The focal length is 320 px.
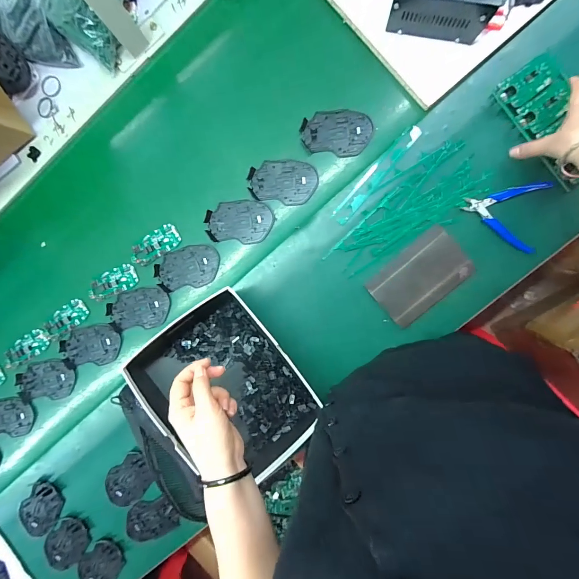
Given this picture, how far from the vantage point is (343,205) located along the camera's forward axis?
0.53 meters

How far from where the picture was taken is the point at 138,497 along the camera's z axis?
61.3 cm

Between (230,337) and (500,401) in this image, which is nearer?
(500,401)

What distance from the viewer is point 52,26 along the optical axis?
52.2 centimetres

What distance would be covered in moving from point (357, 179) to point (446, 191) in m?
0.14

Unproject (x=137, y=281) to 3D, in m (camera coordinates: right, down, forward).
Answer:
(-0.278, -0.015, 0.587)

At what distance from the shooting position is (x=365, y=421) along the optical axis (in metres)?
0.30

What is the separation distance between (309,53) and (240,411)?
609 millimetres

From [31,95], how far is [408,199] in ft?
2.28

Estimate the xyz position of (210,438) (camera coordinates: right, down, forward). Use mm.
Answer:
(-85, 160, 348)

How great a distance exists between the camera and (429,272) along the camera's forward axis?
1.712ft

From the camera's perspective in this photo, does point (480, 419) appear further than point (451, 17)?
No

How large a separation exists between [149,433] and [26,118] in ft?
1.99

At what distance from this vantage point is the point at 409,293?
531 mm

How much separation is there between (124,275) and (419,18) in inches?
24.35

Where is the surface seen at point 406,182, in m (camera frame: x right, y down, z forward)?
(0.187, -0.170, 0.519)

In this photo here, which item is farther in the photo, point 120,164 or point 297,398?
point 120,164

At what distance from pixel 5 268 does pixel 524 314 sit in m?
1.49

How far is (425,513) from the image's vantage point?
0.19 meters

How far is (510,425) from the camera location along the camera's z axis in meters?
0.21

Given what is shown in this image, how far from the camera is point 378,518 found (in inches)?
7.82

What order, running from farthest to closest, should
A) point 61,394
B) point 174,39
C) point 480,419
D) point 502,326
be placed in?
point 502,326 > point 61,394 > point 174,39 > point 480,419

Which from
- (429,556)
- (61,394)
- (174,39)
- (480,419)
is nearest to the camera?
(429,556)
